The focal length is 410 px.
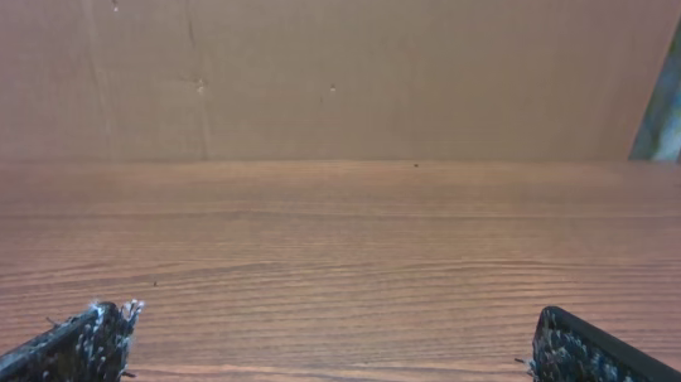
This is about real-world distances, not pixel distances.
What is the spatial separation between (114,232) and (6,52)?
0.34 meters

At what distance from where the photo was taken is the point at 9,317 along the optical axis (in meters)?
0.34

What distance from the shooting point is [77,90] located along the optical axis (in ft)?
1.91

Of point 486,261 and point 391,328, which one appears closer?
point 391,328

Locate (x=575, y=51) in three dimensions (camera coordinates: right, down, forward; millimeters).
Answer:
(331, -197, 567)

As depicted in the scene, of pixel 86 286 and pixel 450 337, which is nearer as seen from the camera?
pixel 450 337

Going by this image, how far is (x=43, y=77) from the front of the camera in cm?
57.4

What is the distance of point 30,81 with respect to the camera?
0.57m

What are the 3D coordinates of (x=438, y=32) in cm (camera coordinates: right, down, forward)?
(13.4, -21.8, 55.3)

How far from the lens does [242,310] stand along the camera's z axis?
0.35m

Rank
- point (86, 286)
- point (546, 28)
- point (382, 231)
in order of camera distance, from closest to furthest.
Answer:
point (86, 286) → point (382, 231) → point (546, 28)

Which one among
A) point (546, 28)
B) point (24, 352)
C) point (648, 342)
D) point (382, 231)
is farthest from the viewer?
point (546, 28)

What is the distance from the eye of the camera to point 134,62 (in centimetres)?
56.7

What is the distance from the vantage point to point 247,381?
291 mm

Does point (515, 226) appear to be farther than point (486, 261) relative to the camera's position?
Yes

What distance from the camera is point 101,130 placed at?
60.9cm

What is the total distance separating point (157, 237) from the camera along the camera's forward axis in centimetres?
44.5

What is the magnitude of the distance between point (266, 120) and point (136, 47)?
0.669ft

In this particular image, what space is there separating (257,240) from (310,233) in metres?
0.06

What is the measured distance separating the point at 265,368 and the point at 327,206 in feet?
0.78

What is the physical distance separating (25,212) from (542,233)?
1.993 feet

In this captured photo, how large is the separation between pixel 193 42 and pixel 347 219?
329mm

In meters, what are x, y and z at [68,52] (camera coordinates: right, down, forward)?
(-0.381, -0.195, 0.559)
